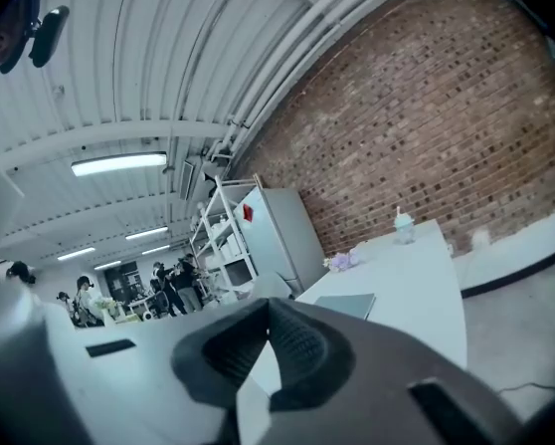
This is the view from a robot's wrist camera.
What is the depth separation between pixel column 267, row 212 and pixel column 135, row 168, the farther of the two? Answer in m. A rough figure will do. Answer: Approx. 0.5 metres
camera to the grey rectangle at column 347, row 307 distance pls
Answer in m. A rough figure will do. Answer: Approx. 0.4 metres
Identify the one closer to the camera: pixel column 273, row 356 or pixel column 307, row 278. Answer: Pixel column 273, row 356
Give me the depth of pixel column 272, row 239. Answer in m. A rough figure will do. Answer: Approx. 1.3 metres
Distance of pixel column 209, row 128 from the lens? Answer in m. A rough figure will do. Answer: Approx. 1.9 metres
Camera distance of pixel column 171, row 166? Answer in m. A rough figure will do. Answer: Approx. 1.8 metres
